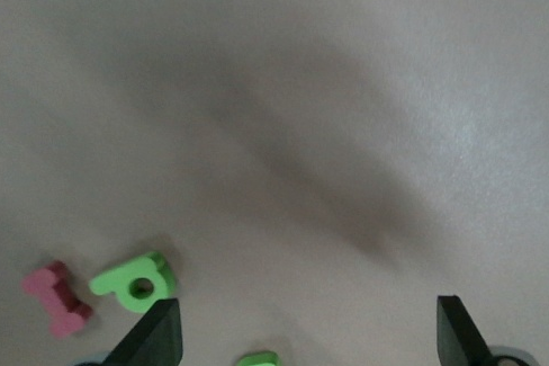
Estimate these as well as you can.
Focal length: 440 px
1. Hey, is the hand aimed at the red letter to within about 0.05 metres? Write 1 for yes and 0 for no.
0
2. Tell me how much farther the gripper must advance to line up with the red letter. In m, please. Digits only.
0.029
